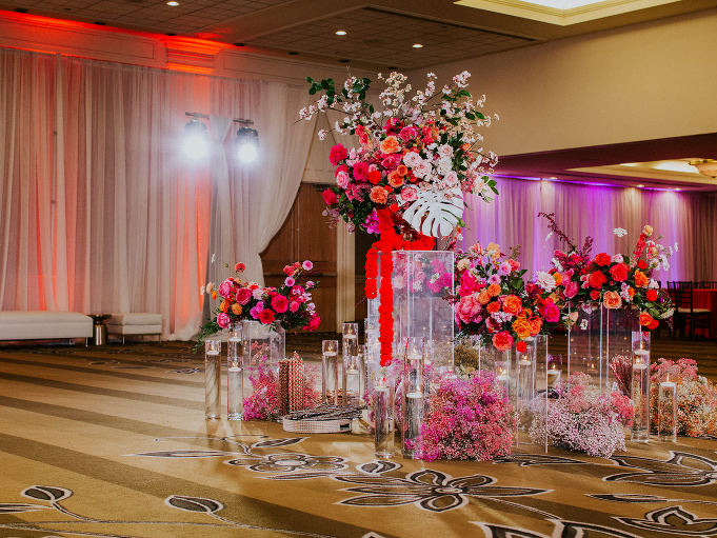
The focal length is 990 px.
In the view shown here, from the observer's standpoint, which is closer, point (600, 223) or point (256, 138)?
point (256, 138)

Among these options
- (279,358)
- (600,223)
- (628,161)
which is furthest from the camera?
(600,223)

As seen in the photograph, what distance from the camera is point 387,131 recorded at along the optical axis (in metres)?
5.61

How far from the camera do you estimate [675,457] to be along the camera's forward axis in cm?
493

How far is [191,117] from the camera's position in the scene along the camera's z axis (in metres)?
14.3

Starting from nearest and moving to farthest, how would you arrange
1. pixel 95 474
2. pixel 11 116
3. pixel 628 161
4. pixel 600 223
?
pixel 95 474
pixel 11 116
pixel 628 161
pixel 600 223

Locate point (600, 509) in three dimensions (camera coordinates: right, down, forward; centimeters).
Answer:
(92, 91, 377)

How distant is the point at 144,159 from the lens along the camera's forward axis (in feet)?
45.2

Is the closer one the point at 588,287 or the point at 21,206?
the point at 588,287

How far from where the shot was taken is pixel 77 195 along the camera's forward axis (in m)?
13.1

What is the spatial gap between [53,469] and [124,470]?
322 mm

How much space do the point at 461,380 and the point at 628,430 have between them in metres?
1.31

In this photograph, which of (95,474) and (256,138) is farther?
(256,138)

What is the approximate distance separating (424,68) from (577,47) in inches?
108

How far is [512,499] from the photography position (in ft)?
12.8

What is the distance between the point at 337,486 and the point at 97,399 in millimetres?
3366

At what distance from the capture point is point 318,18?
12432 mm

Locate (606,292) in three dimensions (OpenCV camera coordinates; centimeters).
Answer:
(138, 13, 553)

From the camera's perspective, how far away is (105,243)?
44.1ft

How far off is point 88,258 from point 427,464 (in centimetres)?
942

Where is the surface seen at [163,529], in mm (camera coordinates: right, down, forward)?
(-670, 894, 3409)

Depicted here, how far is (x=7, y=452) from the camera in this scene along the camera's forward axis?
4.83 m

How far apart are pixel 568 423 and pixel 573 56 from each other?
387 inches
